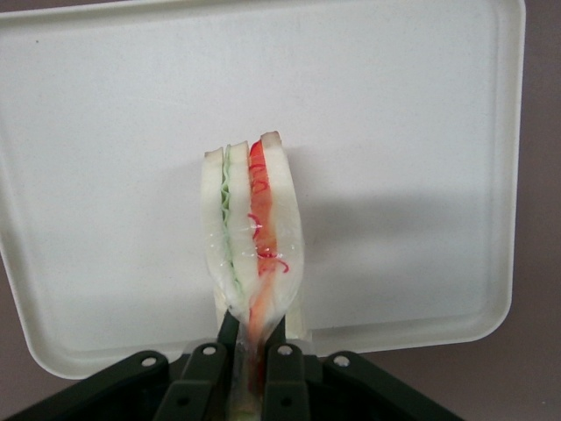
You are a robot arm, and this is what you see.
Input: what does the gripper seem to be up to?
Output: picking up or placing wrapped food
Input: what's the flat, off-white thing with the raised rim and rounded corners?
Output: a tray
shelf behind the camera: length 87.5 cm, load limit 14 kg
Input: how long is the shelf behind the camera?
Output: the shelf is 87.5 cm long.
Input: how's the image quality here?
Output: a bit soft and grainy
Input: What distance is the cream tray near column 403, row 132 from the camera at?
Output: 24.3 cm
